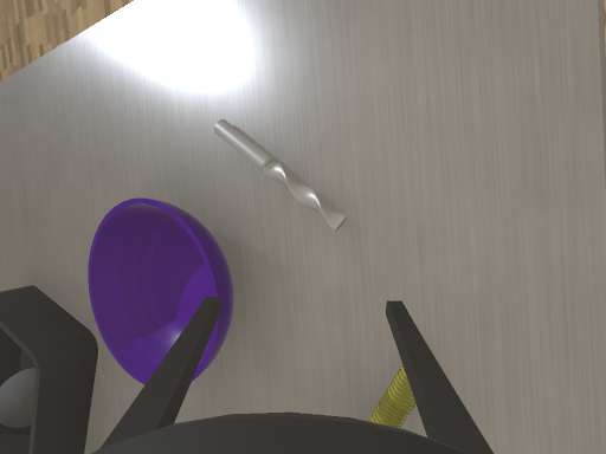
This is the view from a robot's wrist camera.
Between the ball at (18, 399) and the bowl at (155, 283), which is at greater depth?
ball
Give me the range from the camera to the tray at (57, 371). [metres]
0.225
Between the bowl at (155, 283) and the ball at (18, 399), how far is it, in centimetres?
15.5
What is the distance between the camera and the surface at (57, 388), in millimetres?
229
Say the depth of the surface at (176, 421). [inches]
8.4
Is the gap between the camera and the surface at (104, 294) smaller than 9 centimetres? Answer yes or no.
no
